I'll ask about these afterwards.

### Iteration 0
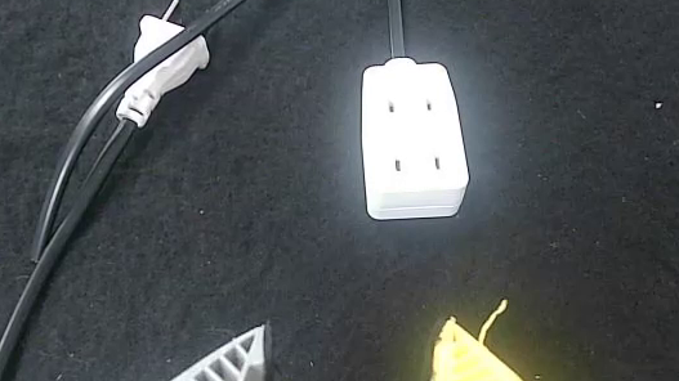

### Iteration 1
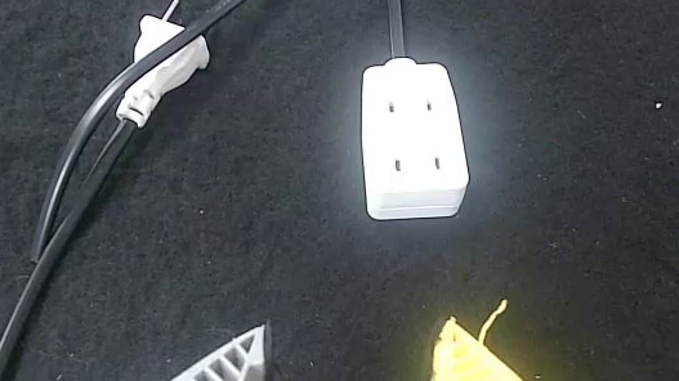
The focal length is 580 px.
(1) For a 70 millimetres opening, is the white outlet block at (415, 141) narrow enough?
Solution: Yes.
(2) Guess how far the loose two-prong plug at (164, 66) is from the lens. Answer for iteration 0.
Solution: 195 millimetres.
